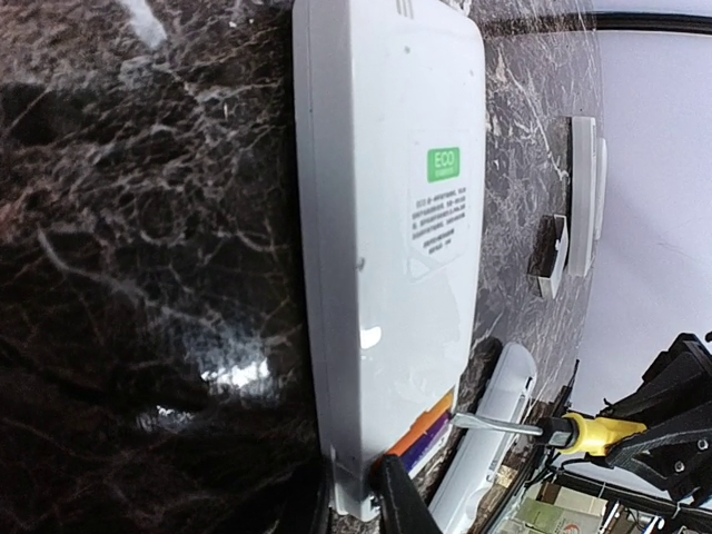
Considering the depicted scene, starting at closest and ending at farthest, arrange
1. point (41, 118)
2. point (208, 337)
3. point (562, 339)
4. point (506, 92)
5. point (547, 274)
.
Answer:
1. point (41, 118)
2. point (208, 337)
3. point (506, 92)
4. point (547, 274)
5. point (562, 339)

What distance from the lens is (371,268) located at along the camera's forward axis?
0.223 feet

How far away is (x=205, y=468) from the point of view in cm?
6.7

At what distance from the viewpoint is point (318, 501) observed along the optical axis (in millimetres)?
69

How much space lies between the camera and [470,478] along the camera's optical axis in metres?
0.160

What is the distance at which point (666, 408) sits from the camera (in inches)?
5.71

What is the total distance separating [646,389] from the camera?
15.5 centimetres

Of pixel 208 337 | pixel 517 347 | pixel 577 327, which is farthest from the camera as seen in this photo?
pixel 577 327

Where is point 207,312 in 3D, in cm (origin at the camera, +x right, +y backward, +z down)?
(-2.4, -6.4, 0.8)

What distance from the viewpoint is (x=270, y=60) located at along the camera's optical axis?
0.210ft

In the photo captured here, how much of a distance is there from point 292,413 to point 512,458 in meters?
0.325

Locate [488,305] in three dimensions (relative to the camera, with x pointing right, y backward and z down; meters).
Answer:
(0.066, -0.169, 0.017)

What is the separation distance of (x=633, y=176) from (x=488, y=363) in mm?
669

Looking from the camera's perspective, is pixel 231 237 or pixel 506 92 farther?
pixel 506 92

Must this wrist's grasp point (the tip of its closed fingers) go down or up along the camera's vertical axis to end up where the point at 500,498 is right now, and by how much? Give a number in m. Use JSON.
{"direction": "down", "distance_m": 0.194}

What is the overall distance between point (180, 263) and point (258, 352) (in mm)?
25

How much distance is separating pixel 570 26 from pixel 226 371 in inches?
16.26

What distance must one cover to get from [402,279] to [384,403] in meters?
0.029

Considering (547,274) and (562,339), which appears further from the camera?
(562,339)

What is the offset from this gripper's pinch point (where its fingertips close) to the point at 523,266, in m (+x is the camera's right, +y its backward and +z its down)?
(0.100, -0.112, -0.055)

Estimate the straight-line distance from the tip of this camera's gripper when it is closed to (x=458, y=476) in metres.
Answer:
0.097

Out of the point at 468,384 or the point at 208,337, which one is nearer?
the point at 208,337

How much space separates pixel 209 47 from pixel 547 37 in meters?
0.261

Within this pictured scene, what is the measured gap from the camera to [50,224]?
1.64 inches

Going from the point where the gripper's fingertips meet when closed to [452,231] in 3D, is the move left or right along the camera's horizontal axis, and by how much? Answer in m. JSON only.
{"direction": "right", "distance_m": 0.022}

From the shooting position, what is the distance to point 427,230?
7.8 centimetres

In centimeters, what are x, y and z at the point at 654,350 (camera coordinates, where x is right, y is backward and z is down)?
(61.7, -57.9, 16.5)
